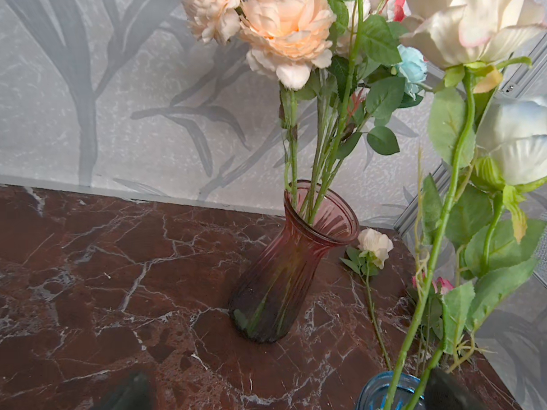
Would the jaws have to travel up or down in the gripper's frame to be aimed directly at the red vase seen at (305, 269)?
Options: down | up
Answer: down
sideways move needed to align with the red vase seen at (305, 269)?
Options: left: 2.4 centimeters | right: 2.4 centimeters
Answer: right: 2.4 centimeters
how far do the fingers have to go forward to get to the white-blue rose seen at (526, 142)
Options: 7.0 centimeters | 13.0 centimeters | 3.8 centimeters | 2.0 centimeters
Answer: 13.0 centimeters
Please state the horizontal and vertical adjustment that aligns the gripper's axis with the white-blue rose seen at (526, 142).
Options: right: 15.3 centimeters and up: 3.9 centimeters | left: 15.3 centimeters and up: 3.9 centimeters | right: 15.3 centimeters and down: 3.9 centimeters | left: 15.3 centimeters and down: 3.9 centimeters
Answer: right: 15.3 centimeters and up: 3.9 centimeters
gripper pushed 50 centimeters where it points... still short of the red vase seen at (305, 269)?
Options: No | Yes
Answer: No
